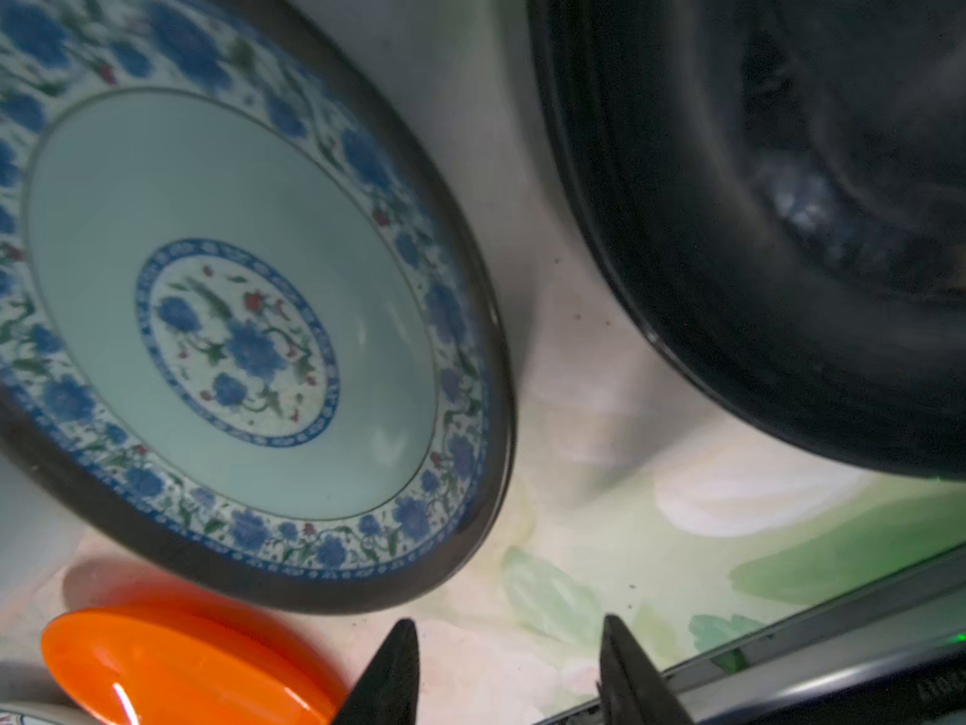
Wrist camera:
For the shortest reach from an image edge to the patterned plate @ (228,308), should the arm enter from the left or right edge? Left
In the picture, is moving to the black plate @ (837,262) from the centre a move towards or away from the right edge? Towards
